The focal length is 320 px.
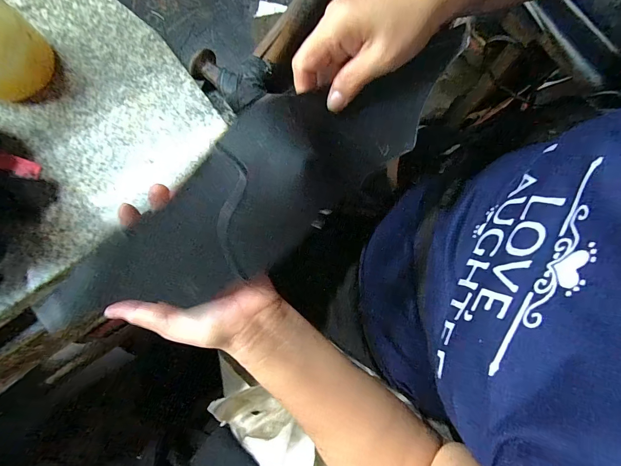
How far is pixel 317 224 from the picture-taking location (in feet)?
0.802

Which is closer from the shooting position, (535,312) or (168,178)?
(535,312)

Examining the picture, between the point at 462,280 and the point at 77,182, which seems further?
the point at 77,182

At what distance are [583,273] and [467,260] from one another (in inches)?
3.37

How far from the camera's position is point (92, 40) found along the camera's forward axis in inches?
12.22

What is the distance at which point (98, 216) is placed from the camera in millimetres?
276

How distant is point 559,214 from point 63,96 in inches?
16.27

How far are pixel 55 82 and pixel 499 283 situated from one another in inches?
16.21

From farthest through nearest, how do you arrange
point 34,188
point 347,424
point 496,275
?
point 34,188 > point 347,424 > point 496,275

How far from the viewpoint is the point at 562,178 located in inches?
8.68

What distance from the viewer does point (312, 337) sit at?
26.1 centimetres

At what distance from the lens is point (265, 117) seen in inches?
8.78

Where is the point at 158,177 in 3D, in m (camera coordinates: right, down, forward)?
(-0.131, -0.048, 0.281)

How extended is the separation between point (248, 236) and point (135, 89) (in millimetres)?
191

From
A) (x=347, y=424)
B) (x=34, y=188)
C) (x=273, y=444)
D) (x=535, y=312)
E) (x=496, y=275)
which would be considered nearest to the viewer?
(x=535, y=312)

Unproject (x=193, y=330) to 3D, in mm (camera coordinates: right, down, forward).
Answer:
(-83, 69, 230)

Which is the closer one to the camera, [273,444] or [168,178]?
[168,178]

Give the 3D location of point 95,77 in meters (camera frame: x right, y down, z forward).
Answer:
(-0.200, -0.144, 0.302)

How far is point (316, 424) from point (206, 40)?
0.365 m

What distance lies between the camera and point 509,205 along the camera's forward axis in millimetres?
253

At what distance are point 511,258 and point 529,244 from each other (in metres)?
0.014

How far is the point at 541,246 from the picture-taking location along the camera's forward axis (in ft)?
0.678

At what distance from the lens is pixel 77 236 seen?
27.4 cm
